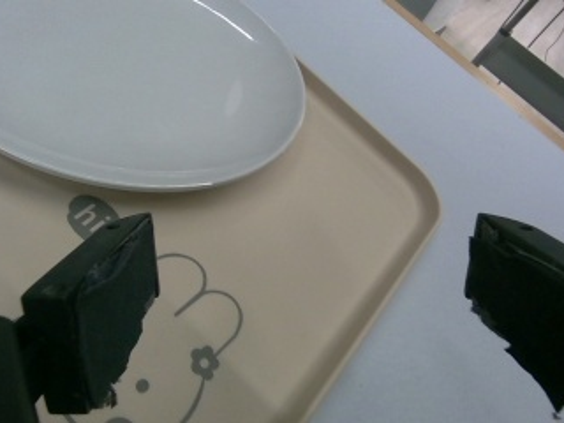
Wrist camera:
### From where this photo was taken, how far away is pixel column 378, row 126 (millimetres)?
297 mm

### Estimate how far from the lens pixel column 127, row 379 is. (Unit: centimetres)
13.6 cm

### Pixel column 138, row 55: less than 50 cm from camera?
Yes

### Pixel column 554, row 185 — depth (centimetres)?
36.0 cm

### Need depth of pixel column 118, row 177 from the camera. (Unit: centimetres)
16.6 cm

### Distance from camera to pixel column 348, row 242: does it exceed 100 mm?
Yes

